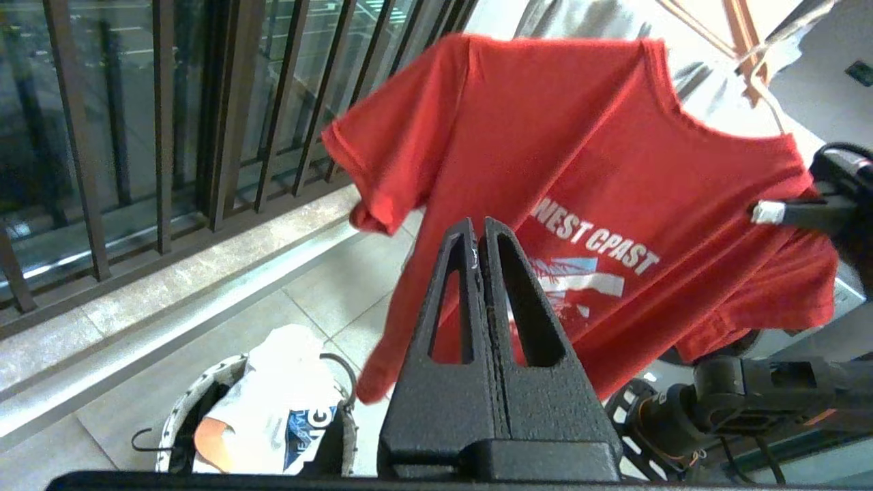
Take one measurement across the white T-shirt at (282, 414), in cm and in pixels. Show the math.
Actual span ≈ 20.2 cm
Endpoints: (236, 382), (318, 440)
Span in the image = √((318 - 236)² + (440 - 382)²) = 100 px
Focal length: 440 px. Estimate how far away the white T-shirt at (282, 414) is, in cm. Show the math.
Distance = focal length × actual span / span in the image = 440 × 20.2 / 100 = 88.9 cm
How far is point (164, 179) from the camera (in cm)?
86.6
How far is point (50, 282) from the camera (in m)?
0.848
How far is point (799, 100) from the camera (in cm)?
141.9
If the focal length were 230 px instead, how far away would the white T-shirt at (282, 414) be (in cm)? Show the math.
Distance = focal length × actual span / span in the image = 230 × 20.2 / 100 = 46.5 cm
